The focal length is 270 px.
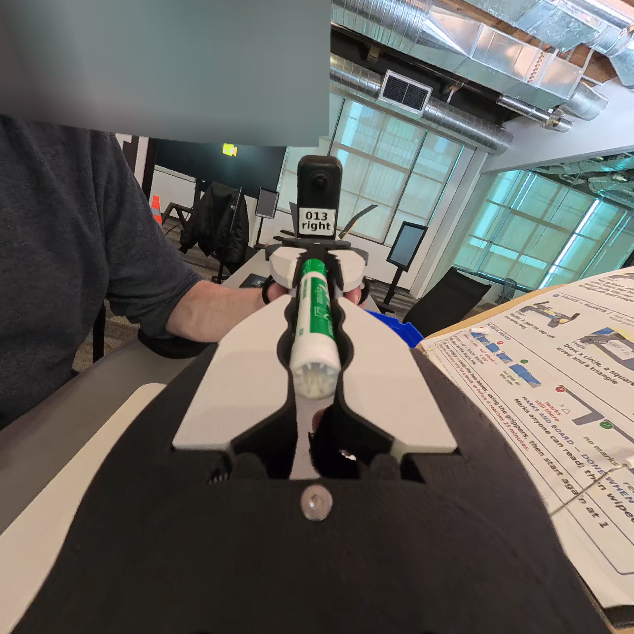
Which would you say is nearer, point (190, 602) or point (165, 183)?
point (190, 602)

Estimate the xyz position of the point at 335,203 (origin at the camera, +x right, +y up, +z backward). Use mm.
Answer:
(20, 120, -280)

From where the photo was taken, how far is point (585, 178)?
4140mm

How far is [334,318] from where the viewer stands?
0.12 m

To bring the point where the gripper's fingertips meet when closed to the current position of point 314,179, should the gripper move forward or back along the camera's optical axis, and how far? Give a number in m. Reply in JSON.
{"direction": "forward", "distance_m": 0.121}

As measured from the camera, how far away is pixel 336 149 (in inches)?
182.22

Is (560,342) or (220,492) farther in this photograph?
(560,342)

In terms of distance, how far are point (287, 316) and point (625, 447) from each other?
0.25 m

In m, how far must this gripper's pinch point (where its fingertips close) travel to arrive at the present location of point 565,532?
0.20

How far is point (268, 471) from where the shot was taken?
32.2 cm

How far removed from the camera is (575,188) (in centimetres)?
470.0

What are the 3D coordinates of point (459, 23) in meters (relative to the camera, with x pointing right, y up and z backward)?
(1.300, 2.674, -2.427)

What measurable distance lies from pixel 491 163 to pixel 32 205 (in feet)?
18.39

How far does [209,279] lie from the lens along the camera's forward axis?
283.2 centimetres

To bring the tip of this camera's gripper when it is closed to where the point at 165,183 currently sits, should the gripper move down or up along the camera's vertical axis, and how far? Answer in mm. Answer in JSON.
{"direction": "up", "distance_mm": 2064}

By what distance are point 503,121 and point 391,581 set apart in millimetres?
5703

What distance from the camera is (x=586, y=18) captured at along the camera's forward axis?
194.0cm

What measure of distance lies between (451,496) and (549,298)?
0.41m

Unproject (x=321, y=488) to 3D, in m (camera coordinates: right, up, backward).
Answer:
(0.001, -0.033, -0.052)

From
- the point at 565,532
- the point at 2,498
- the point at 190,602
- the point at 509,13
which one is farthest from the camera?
the point at 509,13

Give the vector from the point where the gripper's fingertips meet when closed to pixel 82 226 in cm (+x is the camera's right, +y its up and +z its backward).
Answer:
(-25.9, 9.3, -15.0)

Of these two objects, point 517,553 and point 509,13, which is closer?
point 517,553

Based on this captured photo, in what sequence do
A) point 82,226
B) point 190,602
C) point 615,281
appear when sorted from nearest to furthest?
point 190,602 < point 82,226 < point 615,281

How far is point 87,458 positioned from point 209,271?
2975mm

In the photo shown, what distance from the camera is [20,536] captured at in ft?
0.70

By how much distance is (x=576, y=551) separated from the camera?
0.15 meters
